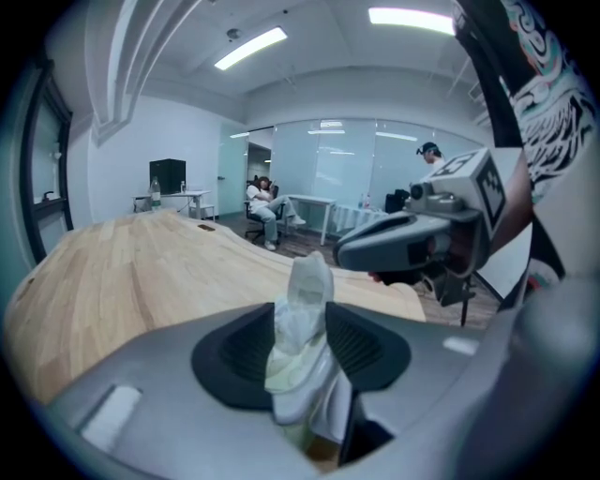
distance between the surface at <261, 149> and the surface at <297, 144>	1.13 m
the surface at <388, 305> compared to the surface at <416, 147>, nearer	The surface at <388, 305>
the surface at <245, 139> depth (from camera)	3.24 m
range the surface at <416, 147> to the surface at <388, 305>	3.06 m
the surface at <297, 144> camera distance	2.83 m
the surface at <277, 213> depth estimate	2.41 m
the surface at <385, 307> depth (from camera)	0.22 m
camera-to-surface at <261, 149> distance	3.33 m
